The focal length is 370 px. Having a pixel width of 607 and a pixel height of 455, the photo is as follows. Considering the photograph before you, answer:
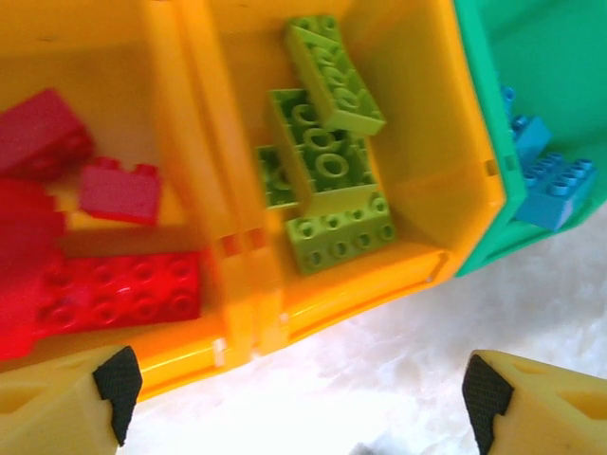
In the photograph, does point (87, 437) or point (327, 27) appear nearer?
point (87, 437)

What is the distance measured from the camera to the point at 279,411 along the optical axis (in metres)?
0.209

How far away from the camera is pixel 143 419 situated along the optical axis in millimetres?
185

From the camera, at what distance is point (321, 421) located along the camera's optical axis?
0.712ft

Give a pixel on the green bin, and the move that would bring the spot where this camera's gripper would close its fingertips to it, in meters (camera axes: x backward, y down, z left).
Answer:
(550,57), offset (-0.131, -0.140, -0.154)

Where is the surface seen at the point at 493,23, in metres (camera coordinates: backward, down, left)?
(-0.248, -0.140, -0.132)

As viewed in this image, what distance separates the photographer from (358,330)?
0.749 ft

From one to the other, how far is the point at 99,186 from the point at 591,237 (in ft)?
1.183

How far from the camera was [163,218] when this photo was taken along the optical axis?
0.625ft

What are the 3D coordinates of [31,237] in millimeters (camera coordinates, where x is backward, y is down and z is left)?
(-138, 3, 99)

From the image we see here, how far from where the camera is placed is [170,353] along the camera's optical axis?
15.1cm

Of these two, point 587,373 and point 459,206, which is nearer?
point 459,206

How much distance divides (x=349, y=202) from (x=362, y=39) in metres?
0.104

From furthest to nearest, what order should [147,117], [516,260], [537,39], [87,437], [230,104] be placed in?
[516,260], [537,39], [147,117], [230,104], [87,437]

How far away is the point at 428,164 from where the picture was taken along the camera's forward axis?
19.6cm

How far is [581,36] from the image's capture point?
0.210m

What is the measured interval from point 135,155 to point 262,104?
7.5 centimetres

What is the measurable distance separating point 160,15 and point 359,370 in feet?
0.676
